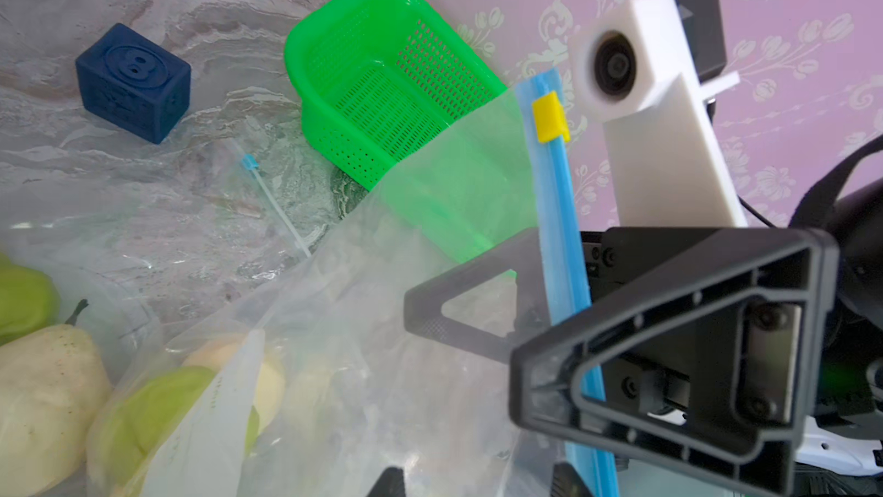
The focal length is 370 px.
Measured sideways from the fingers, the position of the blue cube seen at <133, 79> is 28 cm left.
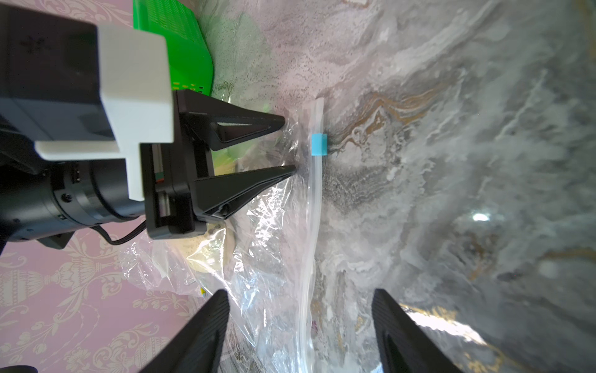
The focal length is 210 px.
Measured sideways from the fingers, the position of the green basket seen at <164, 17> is 20 cm left.
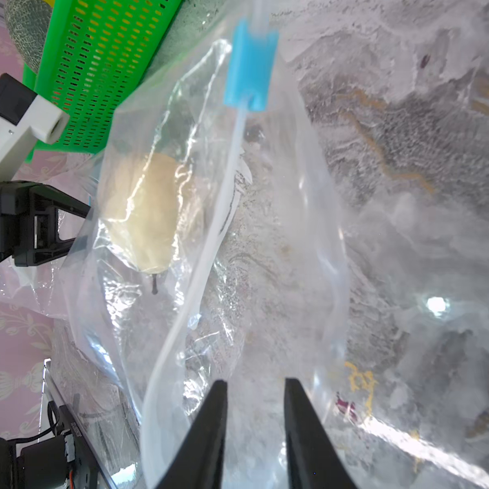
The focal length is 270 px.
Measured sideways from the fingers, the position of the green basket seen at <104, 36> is 15 cm left.
